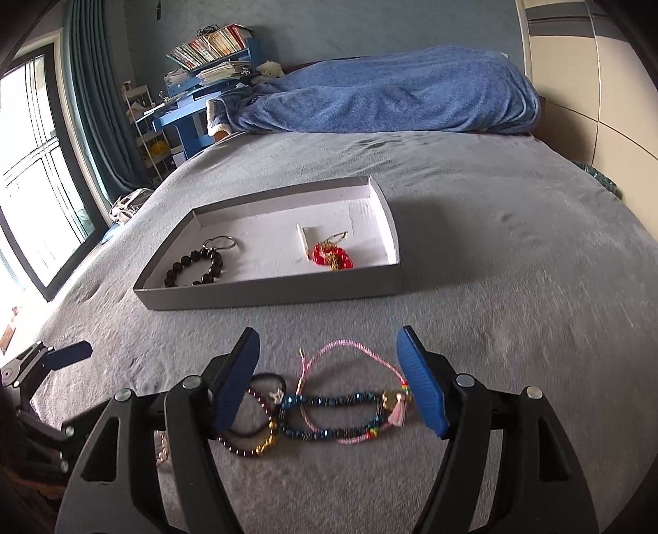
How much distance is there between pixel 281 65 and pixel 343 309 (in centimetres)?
181.3

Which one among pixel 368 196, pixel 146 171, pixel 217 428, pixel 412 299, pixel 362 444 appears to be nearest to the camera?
pixel 217 428

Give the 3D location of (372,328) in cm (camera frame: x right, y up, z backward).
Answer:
(3.7, -4.7, -19.9)

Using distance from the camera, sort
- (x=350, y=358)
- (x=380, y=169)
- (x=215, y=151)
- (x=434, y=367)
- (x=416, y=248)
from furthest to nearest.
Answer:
1. (x=215, y=151)
2. (x=380, y=169)
3. (x=416, y=248)
4. (x=350, y=358)
5. (x=434, y=367)

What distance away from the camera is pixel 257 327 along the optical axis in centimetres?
21.6

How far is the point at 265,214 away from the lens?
1.218ft

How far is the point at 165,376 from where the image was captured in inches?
7.21

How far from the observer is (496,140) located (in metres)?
0.605

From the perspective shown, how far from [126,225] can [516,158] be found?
99.6 centimetres

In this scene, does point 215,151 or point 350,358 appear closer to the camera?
point 350,358

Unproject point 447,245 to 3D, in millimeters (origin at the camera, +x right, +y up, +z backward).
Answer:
(136, 27, -261)

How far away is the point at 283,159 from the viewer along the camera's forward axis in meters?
0.601

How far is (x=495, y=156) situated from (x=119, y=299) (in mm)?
832

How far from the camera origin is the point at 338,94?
81.1 cm

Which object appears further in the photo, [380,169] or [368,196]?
[380,169]

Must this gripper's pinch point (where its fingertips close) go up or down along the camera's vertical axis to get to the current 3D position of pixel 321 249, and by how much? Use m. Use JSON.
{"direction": "up", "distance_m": 0.057}

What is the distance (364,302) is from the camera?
22.1 cm

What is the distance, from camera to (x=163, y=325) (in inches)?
9.14

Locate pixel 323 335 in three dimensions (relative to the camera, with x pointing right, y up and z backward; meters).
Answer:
(-0.002, -0.053, -0.201)

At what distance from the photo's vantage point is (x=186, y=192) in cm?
55.0

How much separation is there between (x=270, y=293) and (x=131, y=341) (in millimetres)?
185

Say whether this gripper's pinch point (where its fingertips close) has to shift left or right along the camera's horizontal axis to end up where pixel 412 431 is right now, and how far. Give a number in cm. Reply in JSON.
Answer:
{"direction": "right", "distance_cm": 5.4}

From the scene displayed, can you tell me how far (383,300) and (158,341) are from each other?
0.760 feet

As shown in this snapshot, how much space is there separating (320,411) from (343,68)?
125.8 centimetres

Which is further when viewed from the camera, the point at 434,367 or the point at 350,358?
the point at 350,358

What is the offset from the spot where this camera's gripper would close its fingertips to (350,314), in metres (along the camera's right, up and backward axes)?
(0.020, -0.002, -0.083)

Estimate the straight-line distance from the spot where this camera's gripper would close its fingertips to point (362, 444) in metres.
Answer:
0.076
